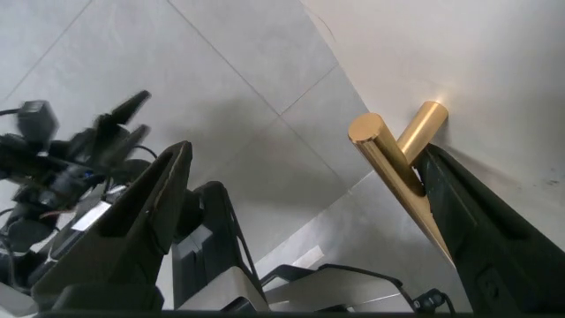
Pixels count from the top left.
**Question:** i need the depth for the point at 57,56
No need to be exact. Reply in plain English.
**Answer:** 20 in, roughly.

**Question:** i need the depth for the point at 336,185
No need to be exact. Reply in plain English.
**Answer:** 34 in, roughly.

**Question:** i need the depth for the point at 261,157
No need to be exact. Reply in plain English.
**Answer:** 29 in, roughly.

